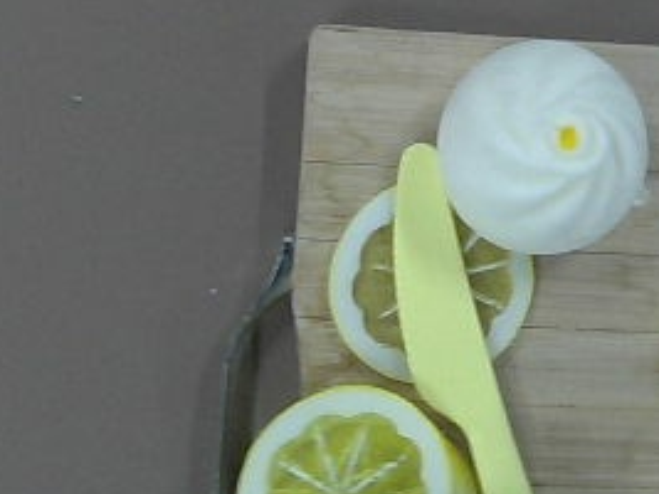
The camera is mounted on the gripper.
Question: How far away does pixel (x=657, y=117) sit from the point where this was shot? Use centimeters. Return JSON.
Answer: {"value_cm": 33.3}

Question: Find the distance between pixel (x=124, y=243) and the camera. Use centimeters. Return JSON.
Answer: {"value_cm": 34.5}

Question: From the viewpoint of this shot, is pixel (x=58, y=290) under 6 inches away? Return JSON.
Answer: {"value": false}

